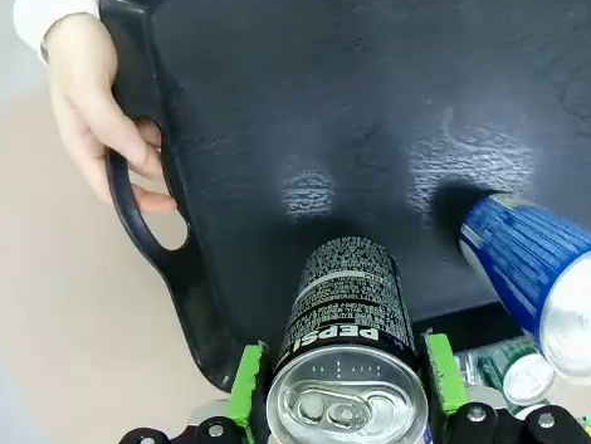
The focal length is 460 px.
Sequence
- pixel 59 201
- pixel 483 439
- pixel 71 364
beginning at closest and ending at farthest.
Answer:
1. pixel 483 439
2. pixel 59 201
3. pixel 71 364

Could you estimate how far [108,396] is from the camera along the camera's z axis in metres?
0.559

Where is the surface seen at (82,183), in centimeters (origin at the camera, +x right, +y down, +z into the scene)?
(-24.9, -4.7, 49.2)

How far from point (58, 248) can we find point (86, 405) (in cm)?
23.5

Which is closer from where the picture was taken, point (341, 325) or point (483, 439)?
point (483, 439)

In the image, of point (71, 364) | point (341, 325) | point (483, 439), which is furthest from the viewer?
point (71, 364)

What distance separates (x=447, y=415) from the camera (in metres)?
0.103

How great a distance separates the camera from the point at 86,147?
0.874ft

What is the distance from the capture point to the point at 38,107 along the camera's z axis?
47.9cm

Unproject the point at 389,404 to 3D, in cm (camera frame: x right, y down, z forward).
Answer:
(2.7, 5.3, 12.4)

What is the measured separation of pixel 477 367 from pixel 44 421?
62.6 centimetres

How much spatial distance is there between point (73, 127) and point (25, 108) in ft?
0.992

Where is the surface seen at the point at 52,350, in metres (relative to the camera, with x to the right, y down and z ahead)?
(-0.339, 0.174, 0.554)

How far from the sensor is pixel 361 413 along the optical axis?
0.411 ft

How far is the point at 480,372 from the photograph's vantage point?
368 mm

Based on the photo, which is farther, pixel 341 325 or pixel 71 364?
pixel 71 364

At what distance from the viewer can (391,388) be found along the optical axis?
4.85 inches

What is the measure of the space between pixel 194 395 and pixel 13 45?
19.76 inches

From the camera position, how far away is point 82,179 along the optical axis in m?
0.491

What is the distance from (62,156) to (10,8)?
22.2 cm

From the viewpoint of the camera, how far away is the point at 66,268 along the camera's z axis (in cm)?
52.0

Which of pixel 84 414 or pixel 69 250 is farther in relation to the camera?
pixel 84 414

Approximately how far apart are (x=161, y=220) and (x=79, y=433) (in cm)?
37.7
